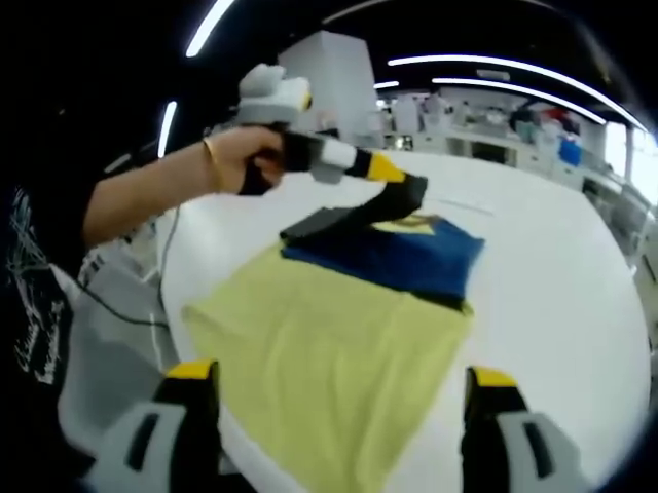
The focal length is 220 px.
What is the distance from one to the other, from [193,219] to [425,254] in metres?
0.865

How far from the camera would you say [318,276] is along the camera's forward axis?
309 mm

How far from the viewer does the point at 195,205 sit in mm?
949

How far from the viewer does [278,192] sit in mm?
719

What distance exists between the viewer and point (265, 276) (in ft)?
1.084

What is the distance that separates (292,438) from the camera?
0.453 ft

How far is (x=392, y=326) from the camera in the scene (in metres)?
0.219

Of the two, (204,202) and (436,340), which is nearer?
(436,340)

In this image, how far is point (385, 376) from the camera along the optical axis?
0.175 m

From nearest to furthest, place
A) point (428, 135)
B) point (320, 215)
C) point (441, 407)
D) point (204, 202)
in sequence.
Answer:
point (441, 407) → point (320, 215) → point (204, 202) → point (428, 135)

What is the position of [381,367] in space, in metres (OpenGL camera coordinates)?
(0.041, -0.097, -0.183)

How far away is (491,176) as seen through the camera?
571mm

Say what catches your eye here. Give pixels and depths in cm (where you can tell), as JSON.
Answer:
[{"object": "tabletop", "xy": [555, 267]}, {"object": "garment", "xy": [339, 339], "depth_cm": 21.8}]

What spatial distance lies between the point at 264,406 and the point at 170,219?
47.27 inches

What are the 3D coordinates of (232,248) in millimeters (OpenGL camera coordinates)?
(-233, 35, -440)

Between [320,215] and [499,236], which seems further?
[320,215]

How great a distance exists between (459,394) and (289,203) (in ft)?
1.911

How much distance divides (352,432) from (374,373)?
0.061 m
